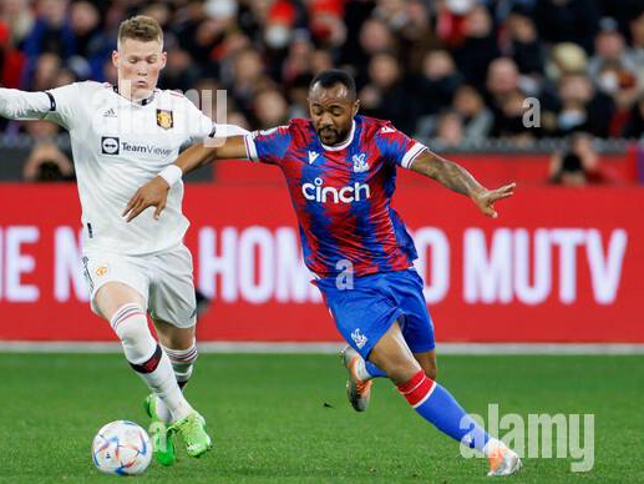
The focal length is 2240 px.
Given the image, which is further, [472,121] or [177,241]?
[472,121]

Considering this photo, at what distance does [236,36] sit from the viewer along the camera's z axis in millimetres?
19077

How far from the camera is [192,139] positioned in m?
11.1

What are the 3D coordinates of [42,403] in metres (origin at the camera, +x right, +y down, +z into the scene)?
(-1.71, 0.99, 13.71)

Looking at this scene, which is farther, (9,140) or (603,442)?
(9,140)

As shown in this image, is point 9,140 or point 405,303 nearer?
point 405,303

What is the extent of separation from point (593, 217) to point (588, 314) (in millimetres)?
795

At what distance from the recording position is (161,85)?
18701 mm

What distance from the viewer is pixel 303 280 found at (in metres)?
18.3

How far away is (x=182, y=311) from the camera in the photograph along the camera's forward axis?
36.2 feet

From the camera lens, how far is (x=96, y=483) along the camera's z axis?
9843mm

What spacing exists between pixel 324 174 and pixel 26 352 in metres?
7.71

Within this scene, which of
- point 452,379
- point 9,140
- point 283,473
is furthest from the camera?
point 9,140

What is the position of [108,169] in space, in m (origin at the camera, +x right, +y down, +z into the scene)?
(-1.04, -0.36, 10.95)

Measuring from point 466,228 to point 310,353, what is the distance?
162cm

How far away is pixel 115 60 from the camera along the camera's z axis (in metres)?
10.9

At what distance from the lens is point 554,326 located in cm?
1840

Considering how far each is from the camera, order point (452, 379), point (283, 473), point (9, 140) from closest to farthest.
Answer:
1. point (283, 473)
2. point (452, 379)
3. point (9, 140)

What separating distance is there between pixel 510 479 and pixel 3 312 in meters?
8.59

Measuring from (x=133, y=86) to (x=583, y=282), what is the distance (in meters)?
8.27

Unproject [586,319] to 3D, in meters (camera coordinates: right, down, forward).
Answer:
(2.14, 0.63, 18.44)

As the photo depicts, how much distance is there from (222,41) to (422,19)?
174 cm

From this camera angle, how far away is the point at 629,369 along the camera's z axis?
1689 centimetres
